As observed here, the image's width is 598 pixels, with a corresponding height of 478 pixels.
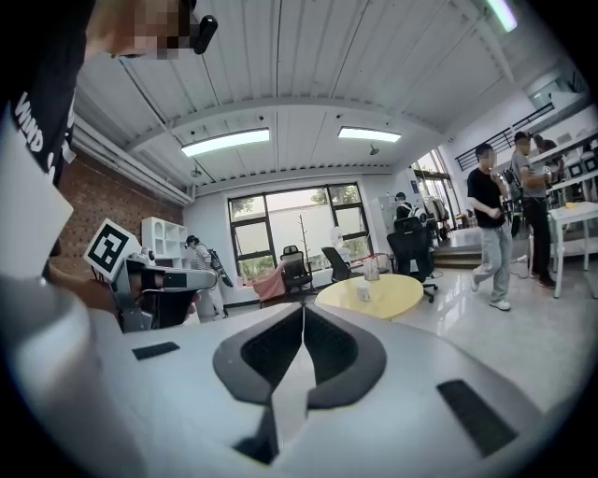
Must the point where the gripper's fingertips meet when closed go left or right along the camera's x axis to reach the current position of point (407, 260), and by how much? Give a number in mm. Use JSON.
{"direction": "right", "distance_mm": 1298}

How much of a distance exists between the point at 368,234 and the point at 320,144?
103.43 inches

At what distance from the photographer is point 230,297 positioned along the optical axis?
2.793 meters

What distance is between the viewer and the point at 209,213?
300.7cm

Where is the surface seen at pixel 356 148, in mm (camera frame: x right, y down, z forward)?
(1202, -1913, 2724)

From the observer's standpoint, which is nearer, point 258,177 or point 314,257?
point 258,177

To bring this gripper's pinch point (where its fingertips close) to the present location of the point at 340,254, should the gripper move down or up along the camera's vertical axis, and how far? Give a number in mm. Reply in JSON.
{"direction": "down", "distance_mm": 352}

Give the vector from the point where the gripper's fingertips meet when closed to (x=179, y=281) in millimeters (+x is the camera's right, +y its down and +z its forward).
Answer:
(-158, 9, 44)

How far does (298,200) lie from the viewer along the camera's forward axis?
362.4cm

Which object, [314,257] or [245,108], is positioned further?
[314,257]

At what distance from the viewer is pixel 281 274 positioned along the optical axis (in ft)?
8.392

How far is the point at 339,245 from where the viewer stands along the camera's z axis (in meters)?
2.970

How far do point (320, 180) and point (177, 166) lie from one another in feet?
10.425

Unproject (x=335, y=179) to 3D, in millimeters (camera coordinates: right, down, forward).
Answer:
(902, -1484, 3563)

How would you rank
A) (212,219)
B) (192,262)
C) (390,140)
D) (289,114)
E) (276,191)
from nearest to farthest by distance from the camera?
(289,114) → (390,140) → (192,262) → (212,219) → (276,191)

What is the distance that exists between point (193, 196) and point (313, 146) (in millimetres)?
2904

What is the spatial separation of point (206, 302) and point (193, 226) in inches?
70.98

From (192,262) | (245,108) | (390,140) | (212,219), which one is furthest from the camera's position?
(212,219)

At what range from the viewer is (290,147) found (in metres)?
2.441

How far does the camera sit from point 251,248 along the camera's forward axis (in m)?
3.322

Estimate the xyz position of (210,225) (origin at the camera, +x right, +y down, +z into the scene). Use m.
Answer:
(-2.150, -0.231, 2.981)

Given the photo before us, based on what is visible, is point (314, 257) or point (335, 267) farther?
point (314, 257)

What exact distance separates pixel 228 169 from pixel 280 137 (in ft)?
4.435

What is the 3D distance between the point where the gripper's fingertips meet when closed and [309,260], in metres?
3.445

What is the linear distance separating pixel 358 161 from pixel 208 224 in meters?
4.047

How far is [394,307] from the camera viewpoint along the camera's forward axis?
49.5cm

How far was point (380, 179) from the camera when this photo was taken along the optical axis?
12.051 ft
